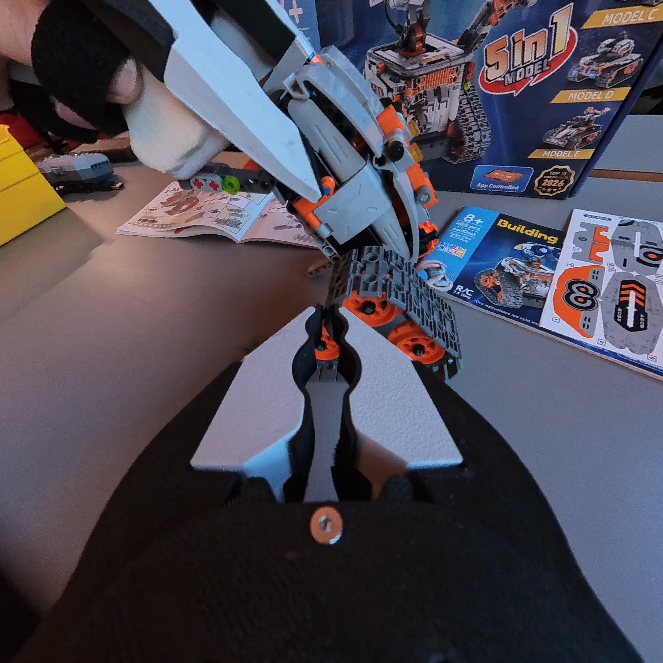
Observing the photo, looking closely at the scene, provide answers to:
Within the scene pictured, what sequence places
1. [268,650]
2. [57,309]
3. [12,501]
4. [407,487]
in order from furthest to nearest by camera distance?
[57,309], [12,501], [407,487], [268,650]

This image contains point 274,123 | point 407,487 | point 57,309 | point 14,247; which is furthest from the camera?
point 14,247

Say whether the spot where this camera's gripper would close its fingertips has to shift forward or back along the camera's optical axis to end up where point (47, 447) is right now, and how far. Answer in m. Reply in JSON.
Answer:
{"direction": "forward", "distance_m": 0.043}

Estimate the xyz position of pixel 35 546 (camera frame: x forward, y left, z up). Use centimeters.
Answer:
(16.1, 17.1, -12.4)

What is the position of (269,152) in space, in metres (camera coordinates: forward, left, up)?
(0.106, 0.024, 0.068)

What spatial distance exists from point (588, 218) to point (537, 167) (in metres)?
0.068

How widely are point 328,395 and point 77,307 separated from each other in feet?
0.918

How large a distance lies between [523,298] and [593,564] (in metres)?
0.163

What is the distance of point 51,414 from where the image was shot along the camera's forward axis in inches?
8.32

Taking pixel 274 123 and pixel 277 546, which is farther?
pixel 274 123

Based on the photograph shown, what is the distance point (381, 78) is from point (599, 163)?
0.870ft

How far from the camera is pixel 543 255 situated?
241mm

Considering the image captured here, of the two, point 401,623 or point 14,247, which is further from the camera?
point 14,247

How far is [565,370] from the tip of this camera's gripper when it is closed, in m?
0.162

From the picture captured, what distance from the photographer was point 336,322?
123 millimetres

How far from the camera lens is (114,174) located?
47.7cm

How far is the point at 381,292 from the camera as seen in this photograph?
0.132 meters

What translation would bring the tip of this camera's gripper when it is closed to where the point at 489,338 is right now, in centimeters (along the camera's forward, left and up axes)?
(5.0, -11.7, -1.8)

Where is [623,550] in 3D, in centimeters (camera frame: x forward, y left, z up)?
(12.9, -13.6, -10.2)

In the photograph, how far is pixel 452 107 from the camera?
0.841 feet

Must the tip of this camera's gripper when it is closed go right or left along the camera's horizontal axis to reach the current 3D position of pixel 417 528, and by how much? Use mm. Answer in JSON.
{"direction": "right", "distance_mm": 17}

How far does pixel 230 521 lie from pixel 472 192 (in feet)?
1.207

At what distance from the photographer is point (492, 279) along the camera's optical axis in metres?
0.231

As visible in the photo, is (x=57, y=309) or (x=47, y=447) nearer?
(x=47, y=447)

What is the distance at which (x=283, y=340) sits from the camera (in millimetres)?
106

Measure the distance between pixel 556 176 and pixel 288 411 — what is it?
34.6 cm

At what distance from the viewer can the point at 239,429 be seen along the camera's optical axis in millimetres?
72
